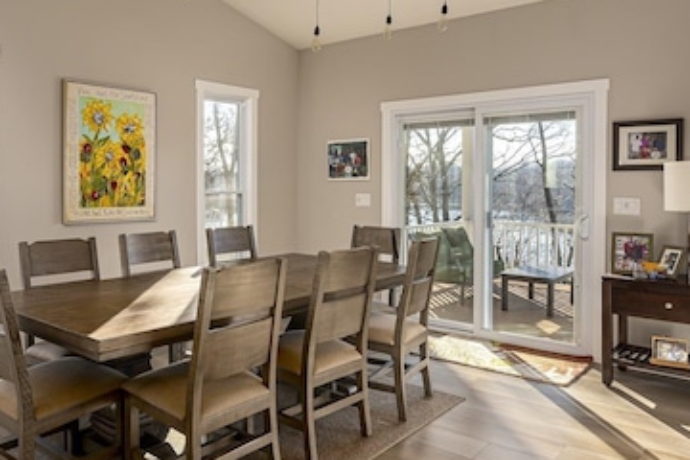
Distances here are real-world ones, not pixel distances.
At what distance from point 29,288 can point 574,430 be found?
2.81 meters

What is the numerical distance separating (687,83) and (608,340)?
171 centimetres

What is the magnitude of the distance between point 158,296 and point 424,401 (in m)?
1.72

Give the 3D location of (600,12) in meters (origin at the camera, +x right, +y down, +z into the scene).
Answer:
(1.73, -1.48, 4.34)

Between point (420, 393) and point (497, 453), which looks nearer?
point (497, 453)

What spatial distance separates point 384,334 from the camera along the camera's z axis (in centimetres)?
332

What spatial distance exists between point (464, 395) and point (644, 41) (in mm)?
2617

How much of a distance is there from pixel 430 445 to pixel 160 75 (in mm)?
3379

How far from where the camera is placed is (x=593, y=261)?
443 centimetres

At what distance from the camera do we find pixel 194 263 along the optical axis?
4938mm

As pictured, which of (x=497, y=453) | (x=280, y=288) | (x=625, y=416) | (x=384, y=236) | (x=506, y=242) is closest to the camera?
(x=280, y=288)

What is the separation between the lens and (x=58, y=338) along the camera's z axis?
202cm

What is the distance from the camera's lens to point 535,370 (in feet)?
13.7

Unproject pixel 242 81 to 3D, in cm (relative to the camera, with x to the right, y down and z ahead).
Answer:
(-92, -131, 531)

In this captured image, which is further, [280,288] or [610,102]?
[610,102]

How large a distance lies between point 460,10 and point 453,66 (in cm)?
42

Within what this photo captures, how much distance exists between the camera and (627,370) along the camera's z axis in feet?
13.5

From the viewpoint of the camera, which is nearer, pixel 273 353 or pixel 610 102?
pixel 273 353

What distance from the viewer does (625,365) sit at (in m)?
3.94

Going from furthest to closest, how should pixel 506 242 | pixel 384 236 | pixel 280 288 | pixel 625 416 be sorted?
pixel 506 242 → pixel 384 236 → pixel 625 416 → pixel 280 288

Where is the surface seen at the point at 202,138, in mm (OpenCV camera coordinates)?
(-1199, -754, 4967)

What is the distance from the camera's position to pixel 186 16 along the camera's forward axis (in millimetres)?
4836

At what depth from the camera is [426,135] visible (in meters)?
5.25
